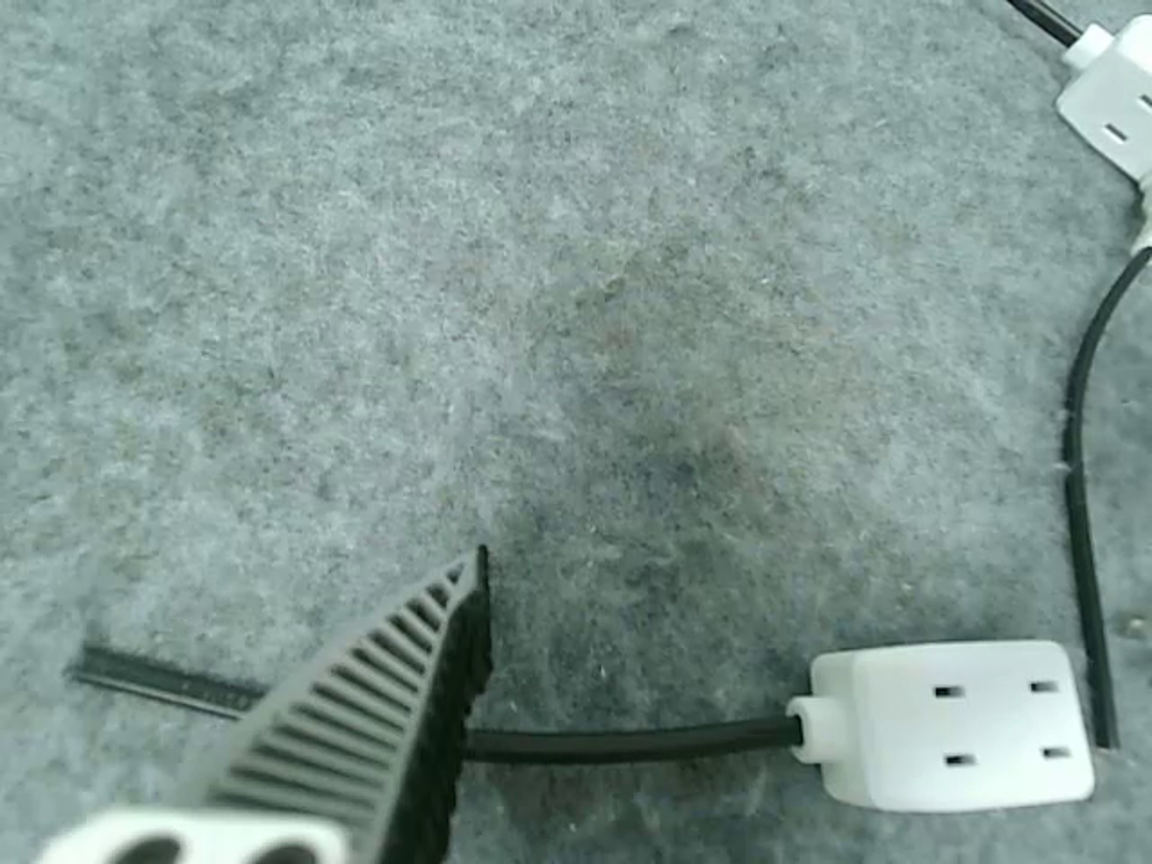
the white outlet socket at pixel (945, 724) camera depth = 14.9 cm.
